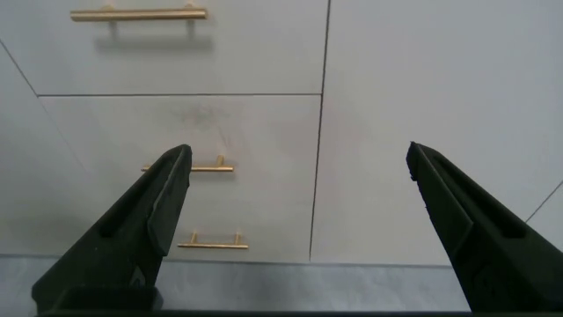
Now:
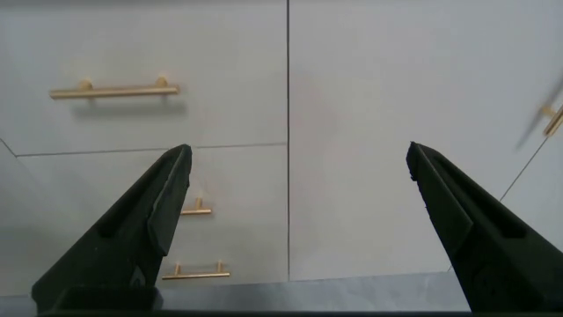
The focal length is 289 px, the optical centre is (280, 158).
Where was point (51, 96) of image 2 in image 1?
[72, 17]
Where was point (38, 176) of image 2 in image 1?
[59, 119]
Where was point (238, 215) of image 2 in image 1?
[261, 180]
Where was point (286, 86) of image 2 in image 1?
[326, 20]
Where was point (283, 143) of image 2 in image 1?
[317, 94]
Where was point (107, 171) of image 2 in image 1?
[128, 117]
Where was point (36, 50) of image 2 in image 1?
out of view
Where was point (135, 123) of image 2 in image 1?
[159, 61]
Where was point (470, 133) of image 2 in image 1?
[539, 92]
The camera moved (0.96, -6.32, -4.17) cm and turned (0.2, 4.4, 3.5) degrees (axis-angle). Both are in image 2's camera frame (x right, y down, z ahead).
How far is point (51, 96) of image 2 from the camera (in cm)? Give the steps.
Same point in image 1: (72, 17)
Lens distortion: small
Corrected for the turn = (72, 17) rotated by (-0.2, -4.4, -3.5) degrees = (28, 24)
Parallax in y = 24 - 96 = -72 px
Pixels from centre = 24 - 158 = -134 px
Depth = (focal length * move down - pixels from centre * move ahead) / parallax = (289 * (-6.32) - (-134) * (-4.17)) / (-72) = (-1826.48 - 558.78) / (-72) = -2385.26 / (-72) = 33.1 cm
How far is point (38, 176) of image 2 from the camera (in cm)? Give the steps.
Same point in image 1: (59, 119)
Lens distortion: small
Corrected for the turn = (59, 119) rotated by (-0.2, -4.4, -3.5) degrees = (20, 133)
Parallax in y = 133 - 176 = -43 px
Pixels from centre = 133 - 158 = -25 px
Depth = (focal length * move down - pixels from centre * move ahead) / parallax = (289 * (-6.32) - (-25) * (-4.17)) / (-43) = (-1826.48 - 104.25) / (-43) = -1930.73 / (-43) = 44.9 cm
